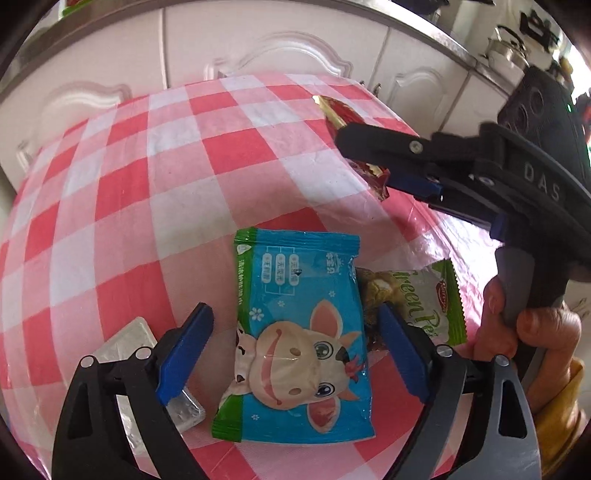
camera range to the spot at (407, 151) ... 3.1 inches
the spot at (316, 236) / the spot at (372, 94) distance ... 13.1 inches
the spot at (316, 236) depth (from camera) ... 5.1 inches
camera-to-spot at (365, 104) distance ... 11.3 inches
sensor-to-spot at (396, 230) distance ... 6.6 inches
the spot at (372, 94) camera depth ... 12.3 inches
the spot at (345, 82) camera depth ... 12.8 inches
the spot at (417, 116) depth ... 21.1 inches
